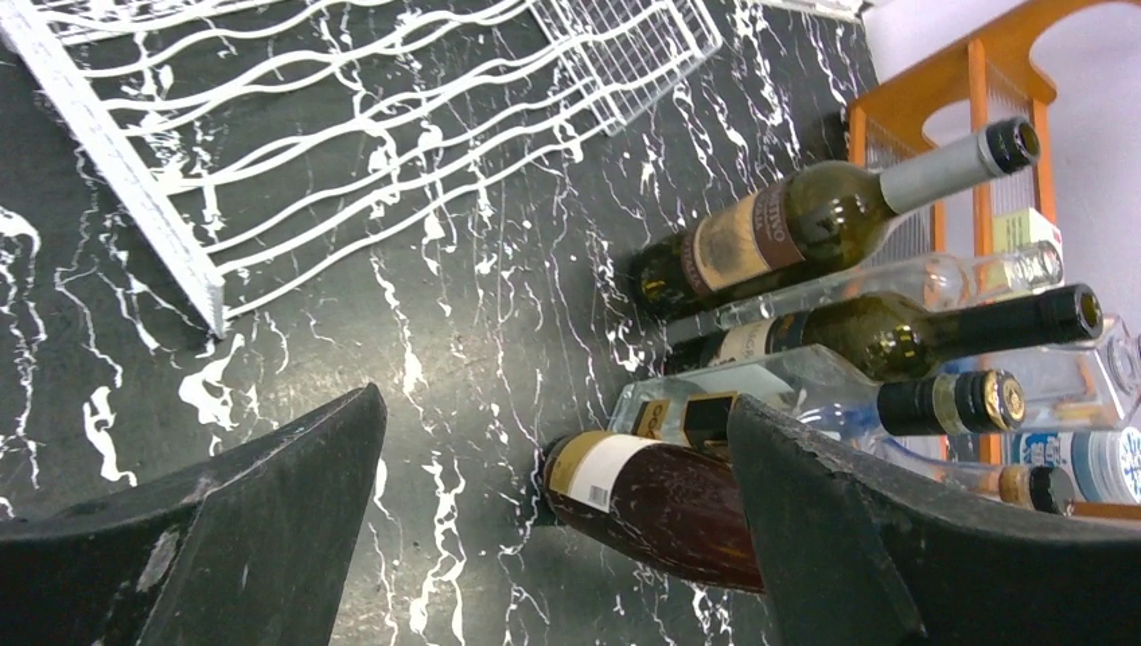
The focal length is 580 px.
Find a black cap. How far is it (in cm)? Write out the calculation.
Location: (1012, 137)
Edge pixels: (1005, 120), (1021, 169)
Apparent size = sqrt((1021 - 1005)^2 + (169 - 120)^2) = 52 px
Real size ≈ 2.5 cm
Distance from the camera = focal length * real size / apparent size = 580 * 2.5 / 52 = 27.9 cm
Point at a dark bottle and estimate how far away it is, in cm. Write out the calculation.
Location: (635, 490)
Edge pixels: (641, 561), (679, 446)
Apparent size = sqrt((679 - 641)^2 + (561 - 446)^2) = 121 px
Real size ≈ 6.9 cm
Distance from the camera = focal length * real size / apparent size = 580 * 6.9 / 121 = 33.1 cm
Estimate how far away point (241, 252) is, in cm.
37.1
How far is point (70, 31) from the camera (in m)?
0.35
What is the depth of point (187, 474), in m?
0.09
